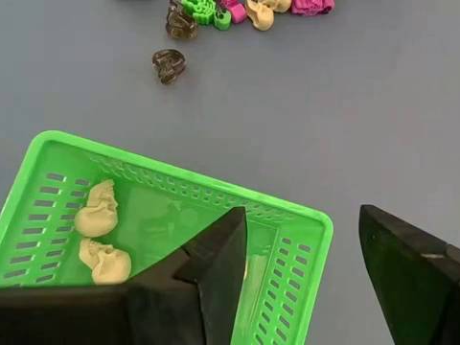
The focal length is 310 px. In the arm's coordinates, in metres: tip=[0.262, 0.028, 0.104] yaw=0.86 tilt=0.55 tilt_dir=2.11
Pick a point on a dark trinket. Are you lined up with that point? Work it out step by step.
Dark trinket: at (168, 65)
Where the gripper would land: (261, 222)
Gap right in the picture ≈ -0.063 m
Gap up in the picture ≈ 0.100 m
Picture right, in the arm's axes = (cos(yaw), sin(yaw)) = (cos(0.86), sin(0.86)) = (0.652, 0.758)
Picture up, in the arm's axes = (-sin(yaw), cos(yaw)) = (-0.758, 0.652)
Move = gap right × picture right + gap up × picture up = -0.063 × (0.652, 0.758) + 0.100 × (-0.758, 0.652) = (-0.117, 0.017) m
Goal = tip + move = (0.262, 0.028) + (-0.117, 0.017) = (0.145, 0.045) m
Length of the move = √((-0.117)² + 0.017²) = 0.118 m
Lined up (within 0.02 m)? 0.118 ≥ 0.02, so no
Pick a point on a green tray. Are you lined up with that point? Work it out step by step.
Green tray: at (149, 230)
Where the gripper would land: (261, 222)
Gap right in the picture ≈ -0.070 m
Gap up in the picture ≈ -0.006 m
Picture right, in the arm's axes = (cos(yaw), sin(yaw)) = (cos(0.86), sin(0.86)) = (0.652, 0.758)
Picture up, in the arm's axes = (-sin(yaw), cos(yaw)) = (-0.758, 0.652)
Move = gap right × picture right + gap up × picture up = -0.070 × (0.652, 0.758) + (-0.006) × (-0.758, 0.652) = (-0.041, -0.057) m
Goal = tip + move = (0.262, 0.028) + (-0.041, -0.057) = (0.221, -0.029) m
Length of the move = √((-0.041)² + (-0.057)²) = 0.070 m
Lined up (within 0.02 m)? 0.070 ≥ 0.02, so no
